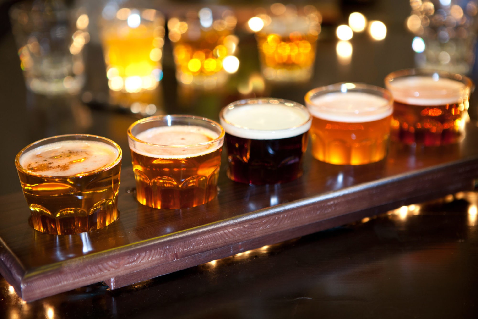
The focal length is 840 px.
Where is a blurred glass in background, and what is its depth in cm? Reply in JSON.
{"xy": [133, 48], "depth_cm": 95.3}
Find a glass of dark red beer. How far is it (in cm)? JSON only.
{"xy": [265, 139], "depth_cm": 65.2}
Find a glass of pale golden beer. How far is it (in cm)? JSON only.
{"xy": [70, 182], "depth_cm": 57.7}
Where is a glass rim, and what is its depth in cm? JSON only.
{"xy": [65, 137], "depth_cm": 64.0}
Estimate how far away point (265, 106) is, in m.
0.718
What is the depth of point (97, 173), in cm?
58.4
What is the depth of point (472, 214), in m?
0.693
